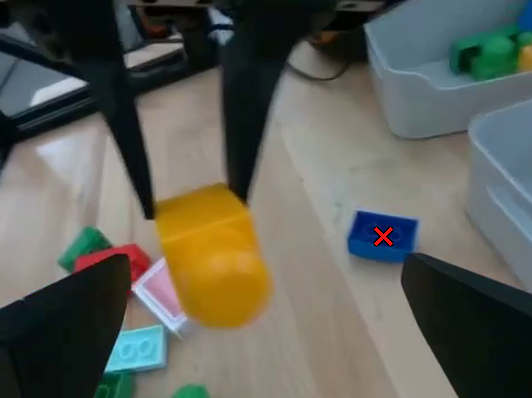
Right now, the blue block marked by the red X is 208 mm from the gripper tips.
